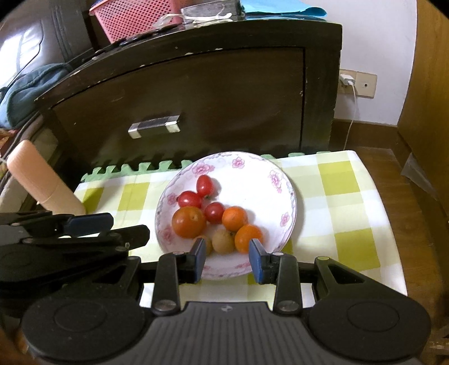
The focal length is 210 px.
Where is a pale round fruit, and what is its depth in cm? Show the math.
Pixel: (222, 241)
Opposite edges: (222, 229), (223, 254)
Apparent span = sqrt((223 - 222)**2 + (254 - 229)**2) = 25 px
True span ~ 3.0 cm
Distance from the camera = focal length * true span / apparent span = 210 * 3.0 / 25 = 25.2 cm
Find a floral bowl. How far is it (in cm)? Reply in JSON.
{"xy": [263, 180], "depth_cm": 29.2}
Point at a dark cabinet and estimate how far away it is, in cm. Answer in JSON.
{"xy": [213, 93], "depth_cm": 26.7}
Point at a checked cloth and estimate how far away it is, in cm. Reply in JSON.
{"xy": [331, 196], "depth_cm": 27.1}
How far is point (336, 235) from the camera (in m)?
0.239
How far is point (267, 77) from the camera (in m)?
0.238
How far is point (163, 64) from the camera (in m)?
0.234
